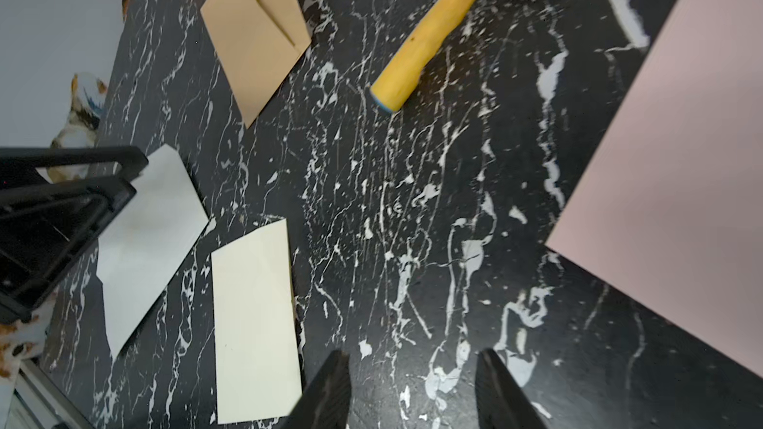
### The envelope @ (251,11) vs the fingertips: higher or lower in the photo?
Higher.

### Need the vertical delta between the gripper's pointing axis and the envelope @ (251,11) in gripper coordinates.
Up: 82 mm.

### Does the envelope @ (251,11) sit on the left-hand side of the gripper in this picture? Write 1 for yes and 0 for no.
1

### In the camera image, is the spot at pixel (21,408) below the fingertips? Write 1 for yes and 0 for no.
1.

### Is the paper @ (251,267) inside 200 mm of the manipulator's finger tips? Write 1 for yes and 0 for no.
0

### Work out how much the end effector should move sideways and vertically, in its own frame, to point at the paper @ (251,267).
Left: 152 mm, down: 115 mm.

